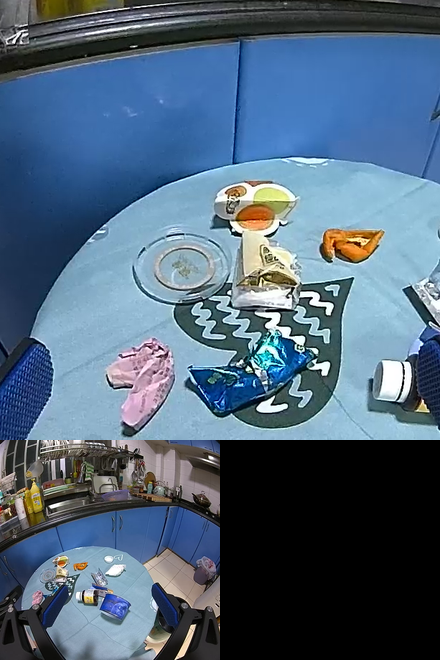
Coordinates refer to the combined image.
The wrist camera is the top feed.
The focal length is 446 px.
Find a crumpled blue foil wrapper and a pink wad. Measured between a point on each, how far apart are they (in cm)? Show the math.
Crumpled blue foil wrapper: at (250, 372), depth ≈ 29.9 cm
Pink wad: at (143, 378), depth ≈ 28.9 cm
Difference across the image ≈ 7.3 cm
Depth difference = 29.9 - 28.9 = 1.0 cm
Total distance = √(difference across the image² + depth difference²) = √(7.3² + 1.0²) = 7.4 cm
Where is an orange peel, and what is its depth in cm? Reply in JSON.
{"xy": [352, 243], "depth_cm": 41.4}
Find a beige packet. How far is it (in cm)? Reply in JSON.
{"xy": [265, 276], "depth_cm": 36.5}
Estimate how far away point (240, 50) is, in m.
0.447
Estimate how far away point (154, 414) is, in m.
0.292
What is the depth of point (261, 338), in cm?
34.7
